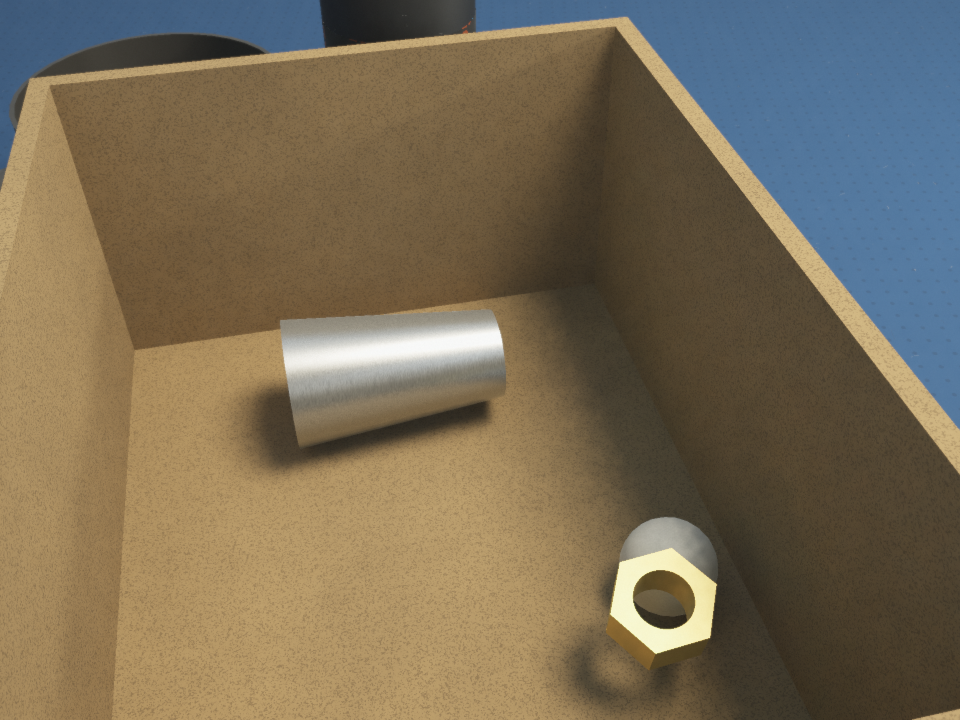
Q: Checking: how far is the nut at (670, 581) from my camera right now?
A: 15.9 inches
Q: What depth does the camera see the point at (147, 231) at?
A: 21.1 inches
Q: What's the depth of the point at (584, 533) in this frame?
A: 18.9 inches
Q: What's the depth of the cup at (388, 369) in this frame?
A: 19.3 inches
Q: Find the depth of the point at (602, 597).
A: 17.8 inches
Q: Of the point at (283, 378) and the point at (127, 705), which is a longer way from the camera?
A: the point at (283, 378)
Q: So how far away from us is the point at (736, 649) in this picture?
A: 17.0 inches
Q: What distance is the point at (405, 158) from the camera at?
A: 21.2 inches
